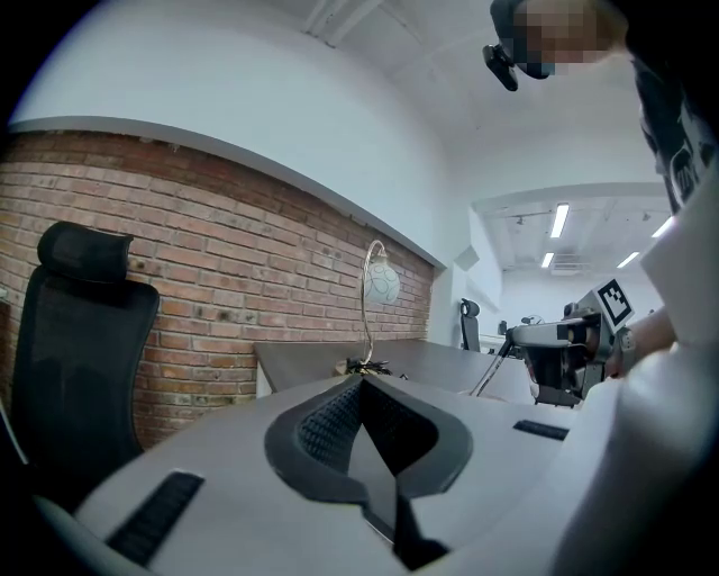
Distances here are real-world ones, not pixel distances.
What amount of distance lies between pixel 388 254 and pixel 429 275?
0.622m

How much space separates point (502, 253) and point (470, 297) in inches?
112.03

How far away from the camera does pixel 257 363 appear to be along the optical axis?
56.6 cm

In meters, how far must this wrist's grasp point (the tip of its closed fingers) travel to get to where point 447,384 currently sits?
0.515

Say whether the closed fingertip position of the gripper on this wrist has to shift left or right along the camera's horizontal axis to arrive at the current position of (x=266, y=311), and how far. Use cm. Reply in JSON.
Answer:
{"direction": "left", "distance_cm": 38.6}

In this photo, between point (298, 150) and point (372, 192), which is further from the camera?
point (372, 192)

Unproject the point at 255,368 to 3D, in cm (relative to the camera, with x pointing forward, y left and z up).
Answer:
(59.1, 42.7, -33.3)

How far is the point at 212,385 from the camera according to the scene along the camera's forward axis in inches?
18.69

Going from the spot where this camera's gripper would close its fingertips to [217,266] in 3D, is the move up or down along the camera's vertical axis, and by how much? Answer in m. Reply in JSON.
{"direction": "up", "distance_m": 0.132}

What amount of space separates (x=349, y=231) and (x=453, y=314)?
1190mm

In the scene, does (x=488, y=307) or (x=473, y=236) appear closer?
(x=473, y=236)

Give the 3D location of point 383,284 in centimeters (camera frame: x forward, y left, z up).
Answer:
(46.2, -6.6, 0.9)

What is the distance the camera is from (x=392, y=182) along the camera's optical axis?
952mm

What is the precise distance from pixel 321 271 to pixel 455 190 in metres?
1.755

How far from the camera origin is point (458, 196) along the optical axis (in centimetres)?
152.5

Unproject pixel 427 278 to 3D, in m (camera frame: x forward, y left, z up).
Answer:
(1.496, -0.626, 0.082)

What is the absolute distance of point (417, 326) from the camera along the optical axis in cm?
137.4

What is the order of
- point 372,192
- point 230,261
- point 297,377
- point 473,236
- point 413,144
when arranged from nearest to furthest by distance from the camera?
point 297,377 → point 230,261 → point 372,192 → point 413,144 → point 473,236

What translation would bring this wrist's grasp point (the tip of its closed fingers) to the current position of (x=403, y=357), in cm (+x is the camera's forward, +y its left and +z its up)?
(62.8, -19.7, -27.1)

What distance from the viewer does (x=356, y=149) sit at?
2.512ft

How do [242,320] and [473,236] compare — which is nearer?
[242,320]

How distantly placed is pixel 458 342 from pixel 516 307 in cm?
464.2

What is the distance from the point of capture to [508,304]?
169.76 inches

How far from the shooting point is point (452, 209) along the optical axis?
1526 millimetres

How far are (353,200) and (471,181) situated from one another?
1.601 metres

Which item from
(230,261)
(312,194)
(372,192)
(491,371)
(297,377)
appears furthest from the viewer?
(372,192)

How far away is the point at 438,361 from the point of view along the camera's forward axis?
714 millimetres
